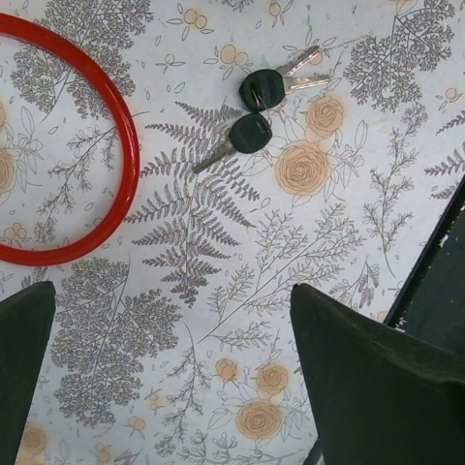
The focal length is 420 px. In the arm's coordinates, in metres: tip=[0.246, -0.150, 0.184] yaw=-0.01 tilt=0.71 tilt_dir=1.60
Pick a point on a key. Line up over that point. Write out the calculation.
Key: pixel (249, 136)
Where the gripper would land: (181, 224)
Offset right in the image ≈ 0.048 m
Offset up in the image ≈ 0.066 m
Image right, in the arm's axes = (cos(yaw), sin(yaw)) = (cos(-0.01), sin(-0.01)) = (1.000, -0.010)
Image up, in the arm's axes = (-sin(yaw), cos(yaw)) = (0.010, 1.000)
Move = offset right * image right + offset up * image up = 0.048 * (1.000, -0.010) + 0.066 * (0.010, 1.000) = (0.049, 0.066) m
Target = tip + move = (0.246, -0.150) + (0.049, 0.066) = (0.295, -0.084) m
Distance to move = sqrt(0.049^2 + 0.066^2) = 0.082 m
Lined up before the move (within 0.02 m)? 0.082 >= 0.02, so no
